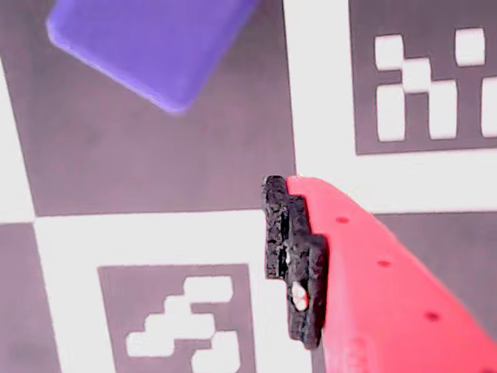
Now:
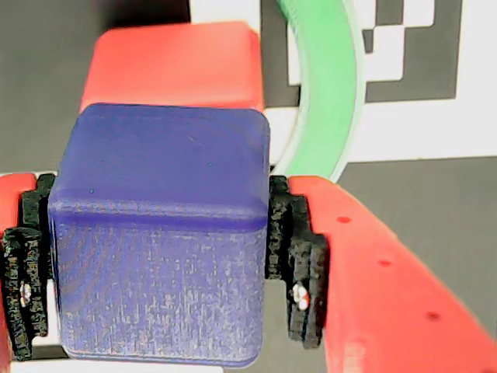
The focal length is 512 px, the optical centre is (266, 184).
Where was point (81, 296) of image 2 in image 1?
out of view
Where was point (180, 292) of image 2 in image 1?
out of view
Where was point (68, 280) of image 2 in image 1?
out of view
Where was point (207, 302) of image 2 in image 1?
out of view
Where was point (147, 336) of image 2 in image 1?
out of view
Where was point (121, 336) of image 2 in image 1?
out of view
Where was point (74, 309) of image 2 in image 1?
out of view
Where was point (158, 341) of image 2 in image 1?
out of view
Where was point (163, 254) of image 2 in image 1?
out of view
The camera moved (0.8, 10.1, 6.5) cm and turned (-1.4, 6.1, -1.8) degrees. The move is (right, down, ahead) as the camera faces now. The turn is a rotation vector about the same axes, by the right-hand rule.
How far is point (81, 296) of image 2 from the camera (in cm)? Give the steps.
In image 1: out of view, so can't triangulate
Depth ≈ 10.0 cm
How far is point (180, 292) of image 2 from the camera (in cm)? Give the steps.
In image 1: out of view, so can't triangulate
Depth ≈ 10.0 cm
